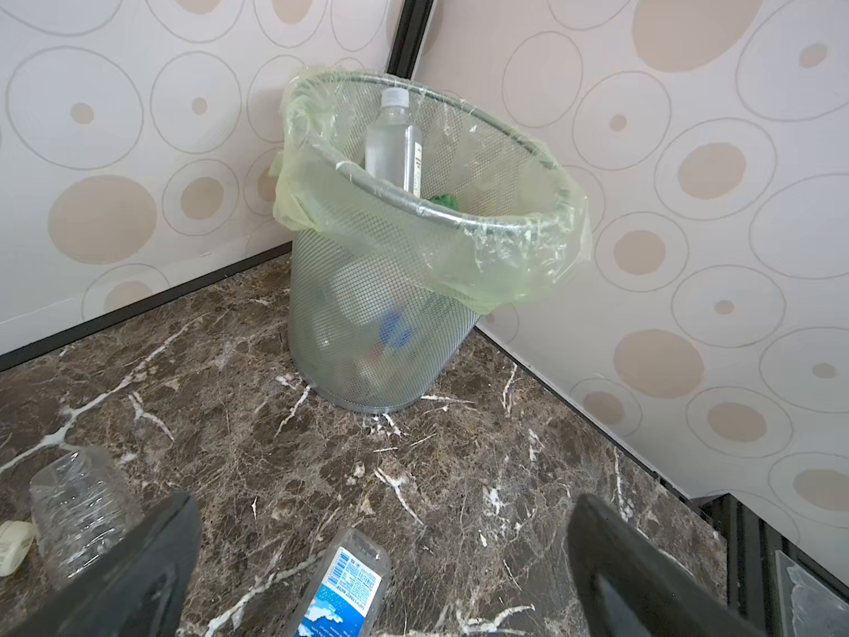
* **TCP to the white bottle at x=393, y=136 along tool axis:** 38.3 centimeters
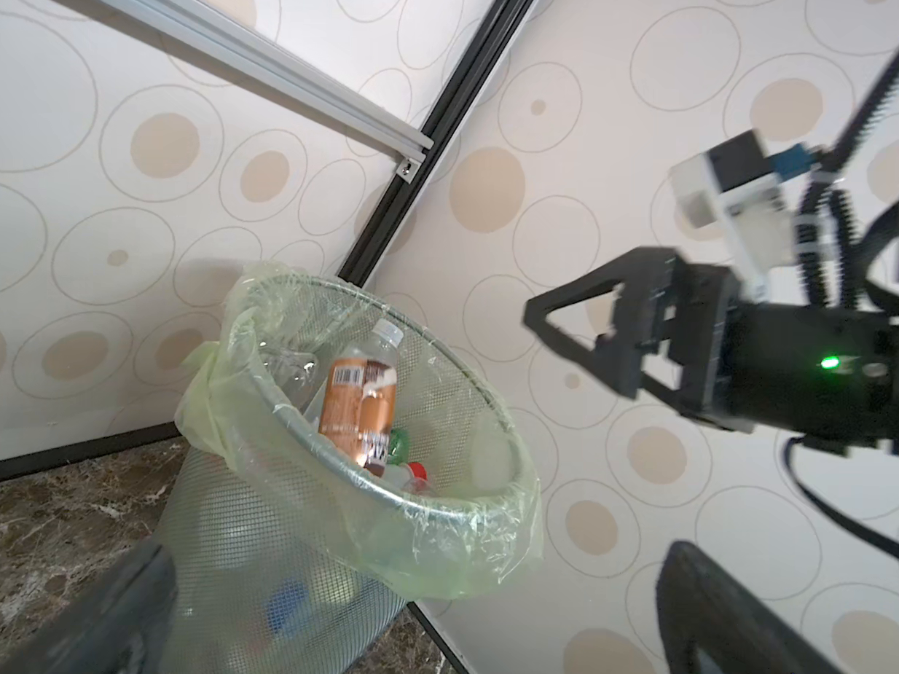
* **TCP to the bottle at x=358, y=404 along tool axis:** 24.1 centimeters
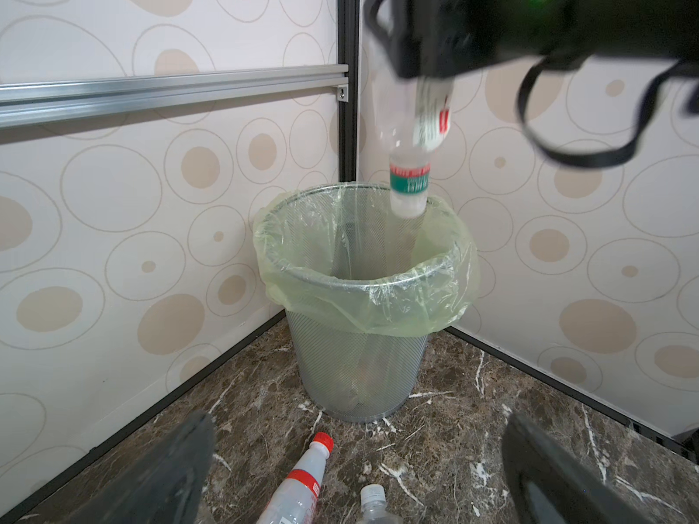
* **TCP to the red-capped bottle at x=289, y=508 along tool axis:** 12.0 centimeters
